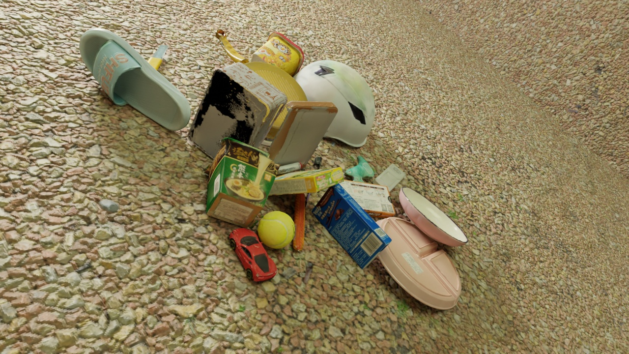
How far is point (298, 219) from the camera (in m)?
0.86
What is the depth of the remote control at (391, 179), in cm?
114.0
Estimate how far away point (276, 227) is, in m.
0.76
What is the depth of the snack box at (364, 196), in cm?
100.7
